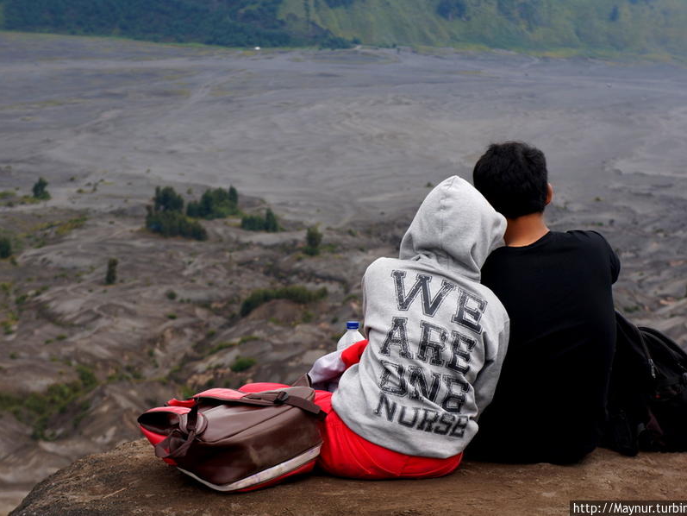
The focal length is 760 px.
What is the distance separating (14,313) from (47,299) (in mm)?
1659

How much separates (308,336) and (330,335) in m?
0.84

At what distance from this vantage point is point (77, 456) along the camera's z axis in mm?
19106

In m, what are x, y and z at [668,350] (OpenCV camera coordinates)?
(1.51, 0.43, 3.55)

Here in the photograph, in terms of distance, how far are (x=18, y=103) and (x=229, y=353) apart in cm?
5914

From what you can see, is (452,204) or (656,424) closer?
(452,204)

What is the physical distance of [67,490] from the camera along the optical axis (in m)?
3.47

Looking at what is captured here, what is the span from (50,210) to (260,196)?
13.5 m

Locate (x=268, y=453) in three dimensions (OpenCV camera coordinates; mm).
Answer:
(-291, 757, 2937)

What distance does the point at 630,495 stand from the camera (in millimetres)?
3041

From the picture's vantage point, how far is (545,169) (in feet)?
10.5

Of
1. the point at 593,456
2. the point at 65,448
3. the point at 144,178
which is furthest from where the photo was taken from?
the point at 144,178

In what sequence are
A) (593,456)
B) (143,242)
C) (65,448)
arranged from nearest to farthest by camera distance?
1. (593,456)
2. (65,448)
3. (143,242)

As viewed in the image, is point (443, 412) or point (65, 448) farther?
point (65, 448)

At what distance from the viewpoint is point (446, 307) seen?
297cm

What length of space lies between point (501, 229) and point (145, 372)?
76.0ft

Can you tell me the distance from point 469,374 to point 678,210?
4937 cm

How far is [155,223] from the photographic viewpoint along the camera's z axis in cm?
4149

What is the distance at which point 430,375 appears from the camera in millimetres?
2930

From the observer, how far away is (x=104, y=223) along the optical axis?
139 feet

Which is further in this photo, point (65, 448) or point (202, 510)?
point (65, 448)

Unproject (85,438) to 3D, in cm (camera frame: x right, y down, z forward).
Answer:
(-694, 487, 2032)

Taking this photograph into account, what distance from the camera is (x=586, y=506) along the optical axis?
2.92 meters
